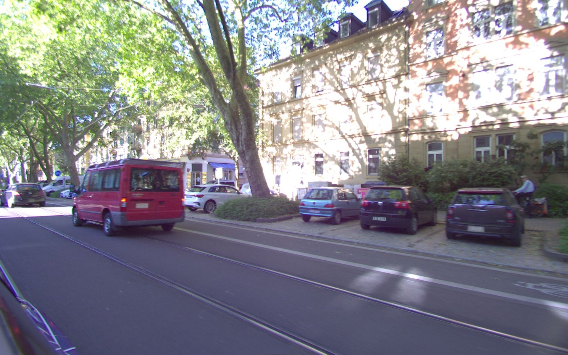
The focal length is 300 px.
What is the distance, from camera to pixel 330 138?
78.1 feet

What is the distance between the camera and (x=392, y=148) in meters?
20.6

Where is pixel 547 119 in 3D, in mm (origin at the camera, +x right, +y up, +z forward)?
(13395, 2756, 14739)

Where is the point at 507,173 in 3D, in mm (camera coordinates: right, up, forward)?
(10230, 137, 13256)

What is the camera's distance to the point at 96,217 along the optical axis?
8.69 meters

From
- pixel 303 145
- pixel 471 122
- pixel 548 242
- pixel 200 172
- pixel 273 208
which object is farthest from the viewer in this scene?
pixel 200 172

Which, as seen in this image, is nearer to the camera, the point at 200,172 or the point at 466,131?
the point at 466,131

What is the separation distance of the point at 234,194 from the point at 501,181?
503 inches

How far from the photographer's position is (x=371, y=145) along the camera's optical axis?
21595 millimetres

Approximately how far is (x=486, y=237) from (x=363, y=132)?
14.9m

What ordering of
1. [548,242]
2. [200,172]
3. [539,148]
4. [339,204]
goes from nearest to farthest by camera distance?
1. [548,242]
2. [339,204]
3. [539,148]
4. [200,172]

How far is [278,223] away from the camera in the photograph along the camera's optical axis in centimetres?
1142

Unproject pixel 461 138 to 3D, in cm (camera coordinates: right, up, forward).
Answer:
(1063, 215, 1728)

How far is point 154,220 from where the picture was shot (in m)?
7.70

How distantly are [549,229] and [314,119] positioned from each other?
59.8 feet

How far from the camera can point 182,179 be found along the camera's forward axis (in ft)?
27.9

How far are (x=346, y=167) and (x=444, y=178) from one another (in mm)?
8758

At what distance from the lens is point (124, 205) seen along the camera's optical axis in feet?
24.4

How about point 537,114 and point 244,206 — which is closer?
point 244,206

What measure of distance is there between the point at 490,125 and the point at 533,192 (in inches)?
215

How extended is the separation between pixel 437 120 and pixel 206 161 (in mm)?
28106

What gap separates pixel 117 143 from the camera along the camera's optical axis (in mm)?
54190

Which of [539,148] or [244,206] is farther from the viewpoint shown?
[539,148]
